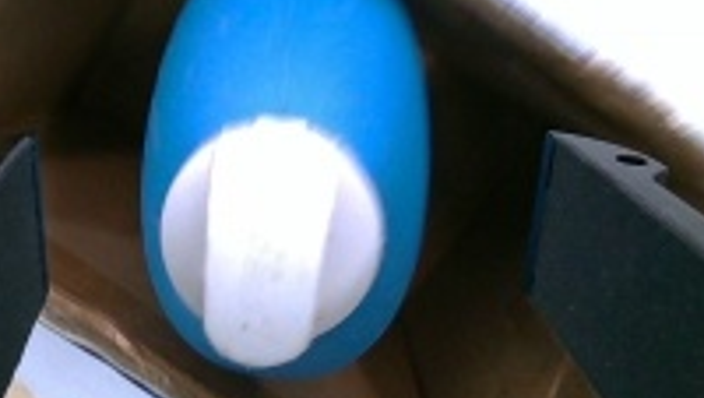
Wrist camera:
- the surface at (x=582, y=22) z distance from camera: 298 mm
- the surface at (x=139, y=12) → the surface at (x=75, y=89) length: 39 mm
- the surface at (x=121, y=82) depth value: 294 mm
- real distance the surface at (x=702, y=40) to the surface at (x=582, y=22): 43 mm
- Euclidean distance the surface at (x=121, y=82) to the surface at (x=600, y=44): 183 mm
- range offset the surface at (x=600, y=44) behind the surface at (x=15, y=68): 114 mm
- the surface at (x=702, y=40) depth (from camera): 302 mm
